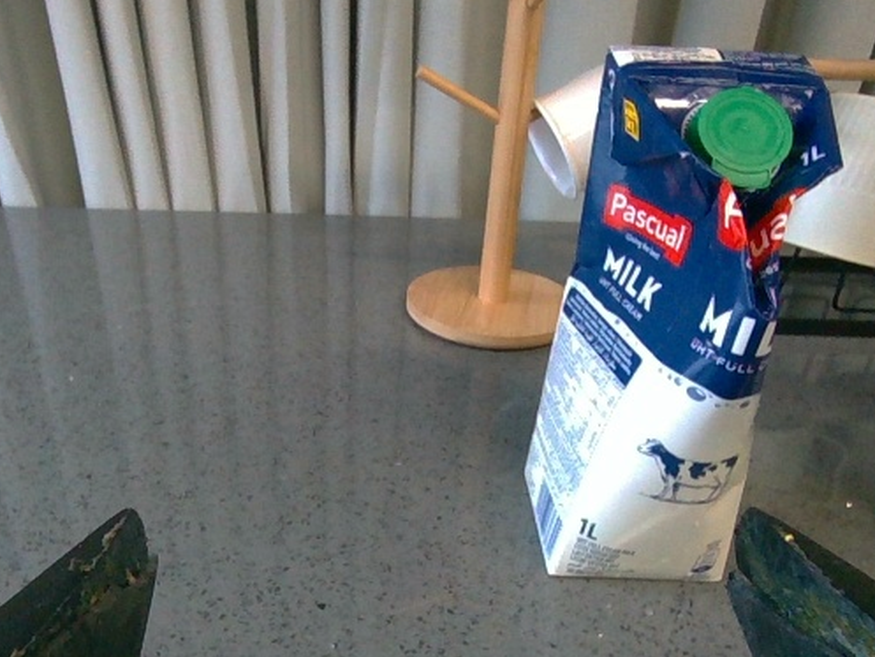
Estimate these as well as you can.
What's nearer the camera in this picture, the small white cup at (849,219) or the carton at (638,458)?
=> carton
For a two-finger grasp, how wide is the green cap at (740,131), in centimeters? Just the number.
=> 2.9
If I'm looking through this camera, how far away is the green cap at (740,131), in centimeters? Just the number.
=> 21.6
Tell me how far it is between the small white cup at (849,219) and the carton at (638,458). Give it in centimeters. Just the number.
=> 31.8
